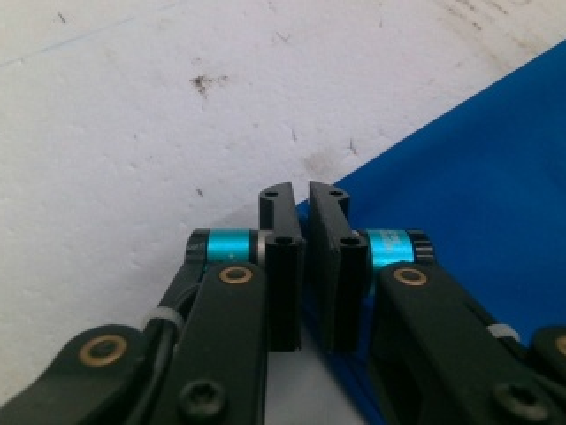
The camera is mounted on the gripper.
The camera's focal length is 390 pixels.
Prompt: Given 0.079 m, is point [563, 169] nearer the camera than that?
Response: no

Prompt: How far is point [315, 280] from where the picture was taken? Answer in meters. No need to be exact.
Response: 0.09 m

Prompt: Tell me how far into the scene point [558, 126] sits, measured from the camera. Answer in meters. No need to be exact.
Response: 0.15 m

Prompt: For the log: distance between point [464, 50] and point [558, 126]? Answer in meters. No need to be exact.
Response: 0.05 m

Prompt: Is point [464, 50] nearer the camera than point [160, 335], or is it the reverse?
Response: point [160, 335]

